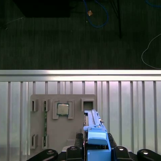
am i right that the plate located at (40, 127) is further from camera than the disk located at (93, 124)
Reply YES or NO. Answer: YES.
am i right that the chip located at (62, 109) is further from camera than the surface at (20, 11)
Reply YES or NO. Answer: NO.
am i right that the surface at (47, 27) is further from camera than the surface at (49, 156)
Reply YES or NO. Answer: YES.
Need depth of the surface at (46, 40) from the camera. In feet, please. Just the number. Answer: 4.2
Depth estimate for the surface at (134, 25), please. In feet, please. Just the number. Answer: 4.2
